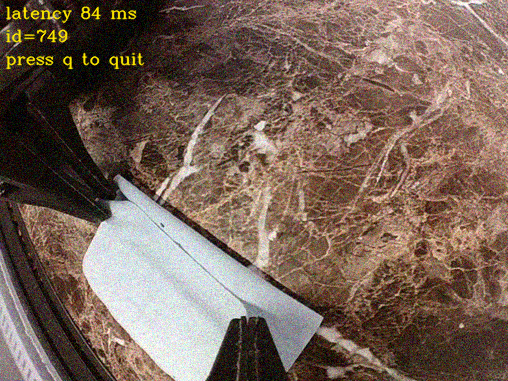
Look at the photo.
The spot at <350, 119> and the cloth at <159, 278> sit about 4.9 inches from each other.
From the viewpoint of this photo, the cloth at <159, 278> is 5.2 inches away.
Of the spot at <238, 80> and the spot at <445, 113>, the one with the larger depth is the spot at <238, 80>.
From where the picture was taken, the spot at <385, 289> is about 3.9 inches away.
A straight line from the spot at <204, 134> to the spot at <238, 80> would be 1.5 inches long.
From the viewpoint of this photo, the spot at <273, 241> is 4.7 inches away.
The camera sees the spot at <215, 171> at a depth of 5.4 inches.
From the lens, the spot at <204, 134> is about 5.7 inches away.
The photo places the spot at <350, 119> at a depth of 4.8 inches.
